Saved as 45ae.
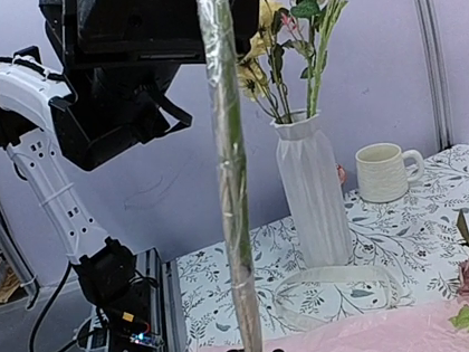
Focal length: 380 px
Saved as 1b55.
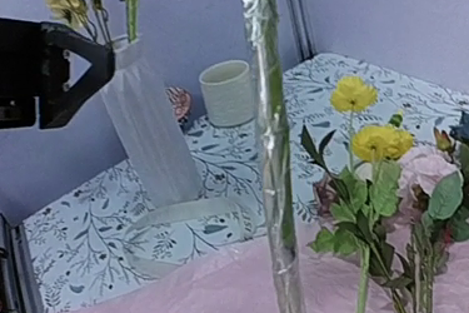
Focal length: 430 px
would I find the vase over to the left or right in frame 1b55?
Left.
